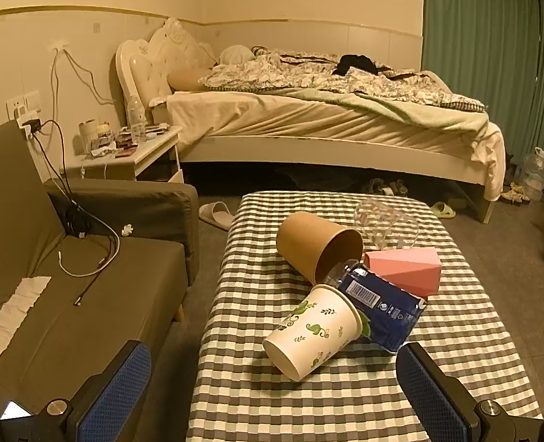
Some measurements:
**Question:** What's the as-the-crow-flies distance from the grey sofa at (15, 276) to the brown paper cup at (316, 244)?
1. 1.779 m
2. 0.857 m
3. 0.413 m
**Answer:** 2.

**Question:** So which is further, the bed at (332, 124) or the blue-labelled bottle at (381, 309)?
1. the blue-labelled bottle
2. the bed
**Answer:** 2.

**Question:** Between the checked table at (323, 436) and the blue-labelled bottle at (381, 309), how far is it?
1. 0.136 m
2. 0.070 m
3. 0.264 m
**Answer:** 1.

**Question:** Which is the more distant of the pink faceted box at (404, 268) and the checked table at (323, 436)?
1. the pink faceted box
2. the checked table
**Answer:** 1.

